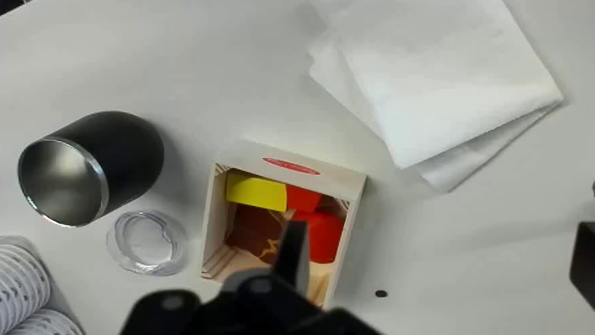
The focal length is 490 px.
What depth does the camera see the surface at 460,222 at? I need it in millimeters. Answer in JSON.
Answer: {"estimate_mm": 462}
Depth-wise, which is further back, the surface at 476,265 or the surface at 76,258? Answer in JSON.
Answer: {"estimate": "surface at 76,258"}
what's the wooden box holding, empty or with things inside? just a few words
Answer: it has things inside
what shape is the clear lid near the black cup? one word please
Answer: round
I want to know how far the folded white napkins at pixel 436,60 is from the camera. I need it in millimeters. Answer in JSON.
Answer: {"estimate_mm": 406}
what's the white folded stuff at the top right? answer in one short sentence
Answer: it looks like folded paper napkins or paper towels.
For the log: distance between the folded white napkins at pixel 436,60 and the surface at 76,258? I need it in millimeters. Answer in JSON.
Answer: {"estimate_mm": 467}
